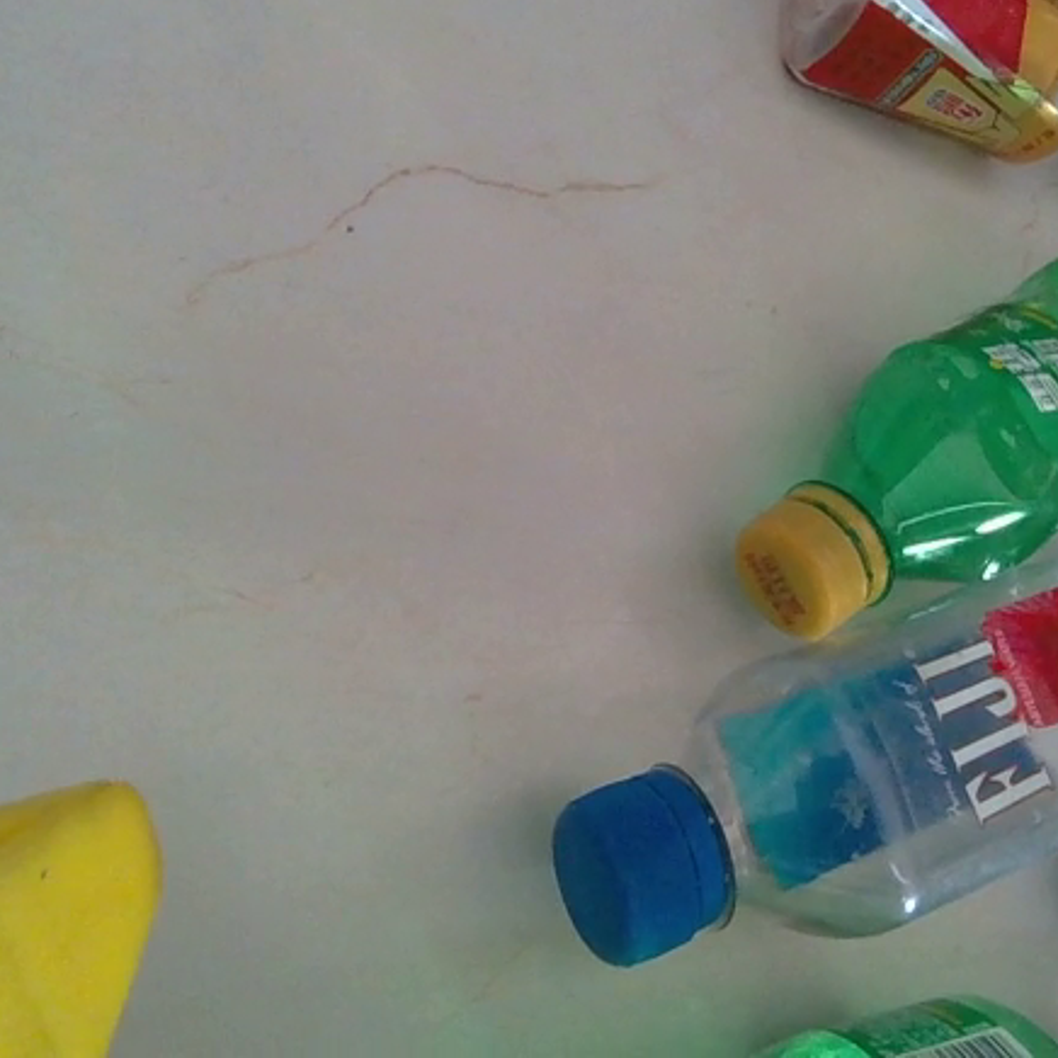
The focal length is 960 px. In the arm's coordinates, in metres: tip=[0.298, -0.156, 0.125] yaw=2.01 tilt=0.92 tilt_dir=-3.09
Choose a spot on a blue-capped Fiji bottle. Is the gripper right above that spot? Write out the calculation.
Blue-capped Fiji bottle: at (906, 780)
Spot straight below the gripper: (383, 845)
Gap right in the image ≈ 0.083 m
Gap up in the image ≈ 0.011 m
Image right, in the arm's axes = (cos(yaw), sin(yaw)) = (cos(2.01), sin(2.01)) = (-0.425, 0.905)
Image up, in the arm's axes = (-sin(yaw), cos(yaw)) = (-0.905, -0.425)
Move = gap right × image right + gap up × image up = 0.083 × (-0.425, 0.905) + 0.011 × (-0.905, -0.425) = (-0.045, 0.070) m
Goal = tip + move = (0.298, -0.156) + (-0.045, 0.070) = (0.253, -0.086) m
Length of the move = √((-0.045)² + 0.070²) = 0.083 m
Lined up (within 0.02 m)? 0.083 ≥ 0.02, so no
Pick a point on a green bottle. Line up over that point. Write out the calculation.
Green bottle: at (1003, 428)
Spot straight below the gripper: (383, 845)
Gap right in the image ≈ 0.120 m
Gap up in the image ≈ 0.086 m
Image right, in the arm's axes = (cos(yaw), sin(yaw)) = (cos(2.01), sin(2.01)) = (-0.425, 0.905)
Image up, in the arm's axes = (-sin(yaw), cos(yaw)) = (-0.905, -0.425)
Move = gap right × image right + gap up × image up = 0.120 × (-0.425, 0.905) + 0.086 × (-0.905, -0.425) = (-0.129, 0.072) m
Goal = tip + move = (0.298, -0.156) + (-0.129, 0.072) = (0.169, -0.084) m
Length of the move = √((-0.129)² + 0.072²) = 0.148 m
Already lined up (within 0.02 m)? 0.148 ≥ 0.02, so no
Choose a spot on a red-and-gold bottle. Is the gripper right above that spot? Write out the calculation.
Red-and-gold bottle: at (967, 27)
Spot straight below the gripper: (383, 845)
Gap right in the image ≈ 0.138 m
Gap up in the image ≈ 0.218 m
Image right, in the arm's axes = (cos(yaw), sin(yaw)) = (cos(2.01), sin(2.01)) = (-0.425, 0.905)
Image up, in the arm's axes = (-sin(yaw), cos(yaw)) = (-0.905, -0.425)
Move = gap right × image right + gap up × image up = 0.138 × (-0.425, 0.905) + 0.218 × (-0.905, -0.425) = (-0.256, 0.032) m
Goal = tip + move = (0.298, -0.156) + (-0.256, 0.032) = (0.042, -0.124) m
Length of the move = √((-0.256)² + 0.032²) = 0.258 m
Lined up (within 0.02 m)? 0.258 ≥ 0.02, so no
